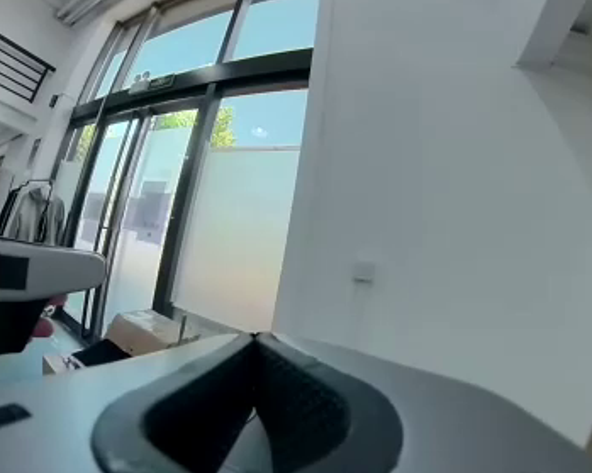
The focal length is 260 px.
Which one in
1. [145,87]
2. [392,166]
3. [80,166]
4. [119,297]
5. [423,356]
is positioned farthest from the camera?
[80,166]

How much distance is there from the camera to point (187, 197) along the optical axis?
69.68 inches

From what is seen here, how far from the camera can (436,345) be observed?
0.985 m

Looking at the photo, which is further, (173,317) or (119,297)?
(119,297)

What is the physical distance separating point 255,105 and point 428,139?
1322 mm

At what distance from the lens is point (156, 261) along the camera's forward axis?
5.901 feet

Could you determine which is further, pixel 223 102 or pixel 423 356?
pixel 223 102

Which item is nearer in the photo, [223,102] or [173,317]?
[173,317]

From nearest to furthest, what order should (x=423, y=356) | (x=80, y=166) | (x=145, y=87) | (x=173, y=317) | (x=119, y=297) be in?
(x=423, y=356)
(x=173, y=317)
(x=119, y=297)
(x=145, y=87)
(x=80, y=166)

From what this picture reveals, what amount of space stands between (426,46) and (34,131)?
4.841 metres

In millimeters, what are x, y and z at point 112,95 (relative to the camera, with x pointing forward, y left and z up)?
(2324, 2196, 1692)

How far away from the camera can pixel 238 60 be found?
180.7 cm

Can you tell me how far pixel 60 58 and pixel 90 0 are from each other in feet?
3.703

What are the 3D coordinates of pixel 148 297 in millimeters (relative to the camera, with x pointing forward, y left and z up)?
(1780, 1137, -503)

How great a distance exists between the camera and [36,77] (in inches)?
92.32

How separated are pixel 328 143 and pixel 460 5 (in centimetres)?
129.5

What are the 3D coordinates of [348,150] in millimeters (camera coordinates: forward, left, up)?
(1195, -262, 415)

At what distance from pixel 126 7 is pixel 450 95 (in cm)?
451.0

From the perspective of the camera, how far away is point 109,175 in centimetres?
214.4

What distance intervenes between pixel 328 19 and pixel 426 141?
1.069 metres

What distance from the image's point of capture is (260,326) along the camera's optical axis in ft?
4.865

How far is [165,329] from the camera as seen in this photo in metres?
1.339

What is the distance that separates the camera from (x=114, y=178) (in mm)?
2080
